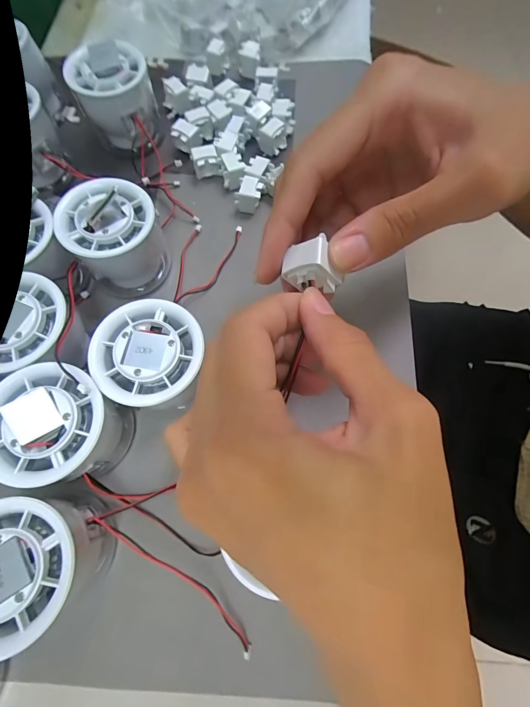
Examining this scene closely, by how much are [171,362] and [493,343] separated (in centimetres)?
42.5

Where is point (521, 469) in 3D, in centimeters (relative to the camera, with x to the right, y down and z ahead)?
(25.1, 11.3, 31.7)

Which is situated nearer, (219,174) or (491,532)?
(219,174)

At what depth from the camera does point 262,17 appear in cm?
30.5

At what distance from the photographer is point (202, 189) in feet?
0.88

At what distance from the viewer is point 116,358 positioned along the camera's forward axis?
16.3 centimetres

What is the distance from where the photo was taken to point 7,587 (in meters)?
0.13

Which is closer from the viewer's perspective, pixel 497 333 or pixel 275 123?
pixel 275 123

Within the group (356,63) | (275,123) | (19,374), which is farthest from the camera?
(356,63)

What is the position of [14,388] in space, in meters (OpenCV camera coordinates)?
(-0.124, 0.017, 0.160)

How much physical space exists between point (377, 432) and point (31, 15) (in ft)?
3.78

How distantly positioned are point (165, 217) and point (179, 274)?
0.05m

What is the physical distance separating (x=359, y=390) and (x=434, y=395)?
36.2 centimetres

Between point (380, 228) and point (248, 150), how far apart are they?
0.695ft

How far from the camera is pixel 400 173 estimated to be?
0.16 m

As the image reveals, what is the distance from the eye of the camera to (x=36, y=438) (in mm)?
152

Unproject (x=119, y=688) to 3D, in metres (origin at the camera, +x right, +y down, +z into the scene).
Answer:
(-0.073, 0.168, 0.162)

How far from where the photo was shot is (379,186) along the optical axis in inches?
6.38

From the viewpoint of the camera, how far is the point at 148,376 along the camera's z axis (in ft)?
0.53

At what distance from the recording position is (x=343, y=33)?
34.0 cm

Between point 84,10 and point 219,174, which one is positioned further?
point 84,10

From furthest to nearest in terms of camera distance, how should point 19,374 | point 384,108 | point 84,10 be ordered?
point 84,10 > point 19,374 > point 384,108

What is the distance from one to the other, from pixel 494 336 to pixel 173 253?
16.18 inches
